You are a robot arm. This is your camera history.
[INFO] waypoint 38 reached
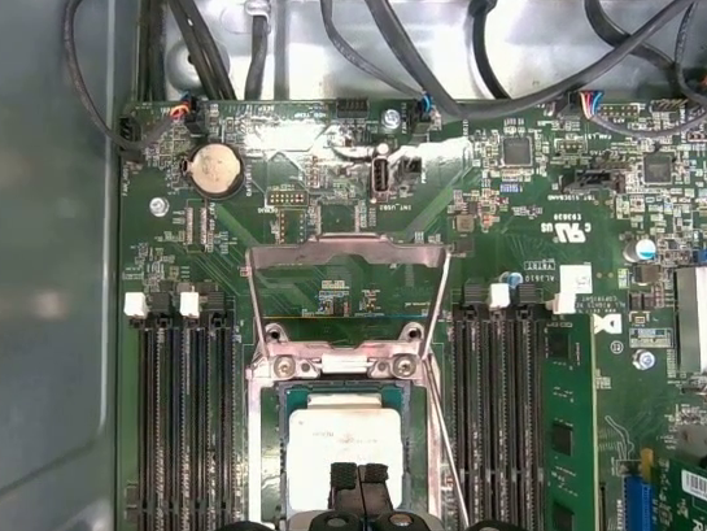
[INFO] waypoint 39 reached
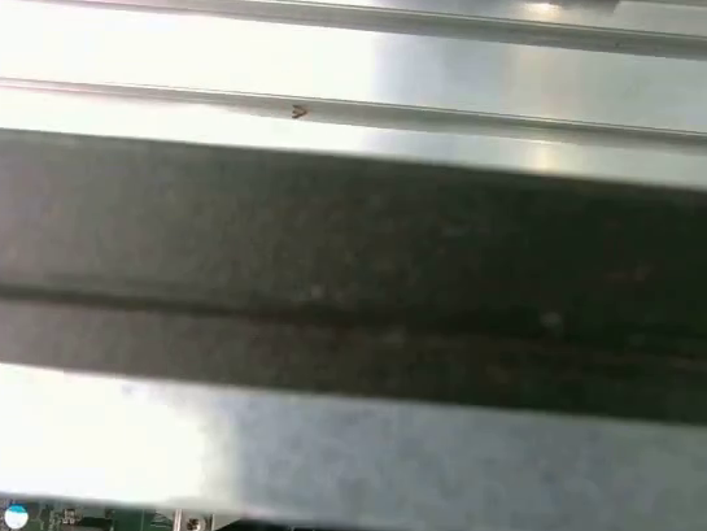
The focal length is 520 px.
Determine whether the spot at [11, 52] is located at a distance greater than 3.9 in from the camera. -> Yes
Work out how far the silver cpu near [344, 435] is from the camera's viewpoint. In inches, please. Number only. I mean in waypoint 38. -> 7.6
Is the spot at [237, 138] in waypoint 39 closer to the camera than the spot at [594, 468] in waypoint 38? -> No
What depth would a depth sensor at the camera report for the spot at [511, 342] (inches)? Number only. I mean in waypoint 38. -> 8.0
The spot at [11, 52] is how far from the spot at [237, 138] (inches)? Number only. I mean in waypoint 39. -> 3.8
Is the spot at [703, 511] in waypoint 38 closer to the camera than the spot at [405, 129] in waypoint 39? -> Yes
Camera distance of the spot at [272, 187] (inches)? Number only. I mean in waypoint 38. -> 8.2
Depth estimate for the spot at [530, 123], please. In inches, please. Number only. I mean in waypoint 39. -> 8.3
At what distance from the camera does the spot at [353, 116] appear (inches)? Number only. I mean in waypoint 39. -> 8.3
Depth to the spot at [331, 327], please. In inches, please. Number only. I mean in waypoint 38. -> 8.0
